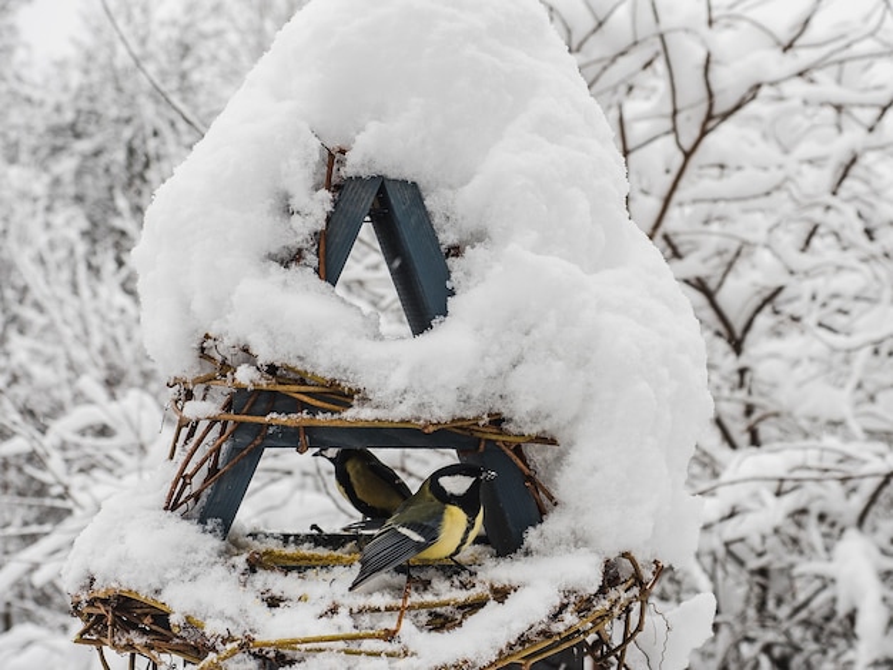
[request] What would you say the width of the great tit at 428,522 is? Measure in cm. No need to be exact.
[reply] roughly 5 cm
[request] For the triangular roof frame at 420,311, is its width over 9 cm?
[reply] yes
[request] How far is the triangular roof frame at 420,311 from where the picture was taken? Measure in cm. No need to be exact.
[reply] roughly 91 cm
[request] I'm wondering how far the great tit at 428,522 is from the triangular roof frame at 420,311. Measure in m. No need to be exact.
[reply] roughly 0.15 m
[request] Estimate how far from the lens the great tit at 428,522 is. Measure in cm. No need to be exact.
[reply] roughly 86 cm
